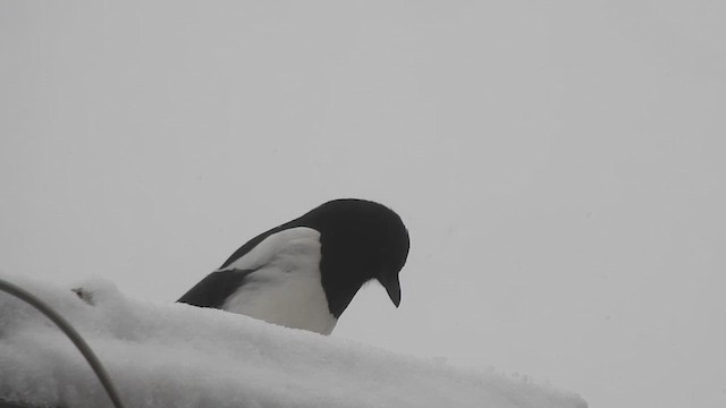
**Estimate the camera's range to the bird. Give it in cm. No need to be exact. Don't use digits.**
one hundred eighteen centimetres

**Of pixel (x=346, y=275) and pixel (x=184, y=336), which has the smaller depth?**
pixel (x=184, y=336)

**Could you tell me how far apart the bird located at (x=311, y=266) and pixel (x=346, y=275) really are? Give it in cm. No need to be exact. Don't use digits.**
four centimetres

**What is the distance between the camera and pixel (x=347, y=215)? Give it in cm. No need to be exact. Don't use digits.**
one hundred twenty-six centimetres

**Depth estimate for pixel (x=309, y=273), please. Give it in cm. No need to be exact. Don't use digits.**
one hundred seventeen centimetres

